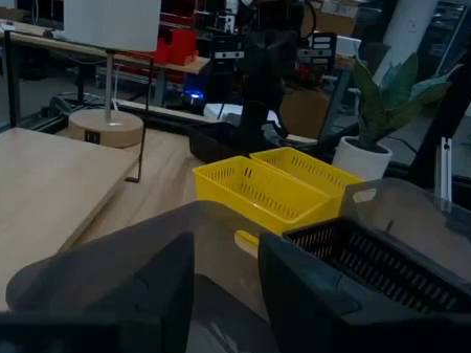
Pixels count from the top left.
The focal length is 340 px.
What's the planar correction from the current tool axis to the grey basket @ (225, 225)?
right 1.5cm, down 10.2cm
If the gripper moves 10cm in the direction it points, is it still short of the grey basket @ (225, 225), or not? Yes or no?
yes
